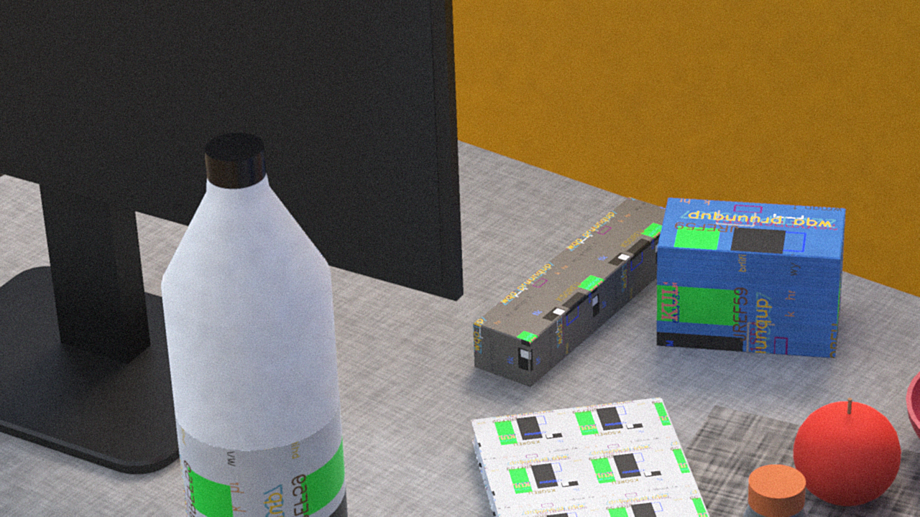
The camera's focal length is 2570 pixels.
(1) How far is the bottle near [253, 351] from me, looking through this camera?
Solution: 4.3 ft
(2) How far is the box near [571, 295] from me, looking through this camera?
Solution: 5.5 ft
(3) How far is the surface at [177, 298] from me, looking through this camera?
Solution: 4.3 ft
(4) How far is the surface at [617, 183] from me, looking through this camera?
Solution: 7.3 ft
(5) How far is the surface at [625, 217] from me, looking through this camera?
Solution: 5.8 ft
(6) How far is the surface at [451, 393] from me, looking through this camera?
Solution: 5.4 ft
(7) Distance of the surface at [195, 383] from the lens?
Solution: 4.3 ft
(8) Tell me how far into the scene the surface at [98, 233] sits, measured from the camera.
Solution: 5.3 ft
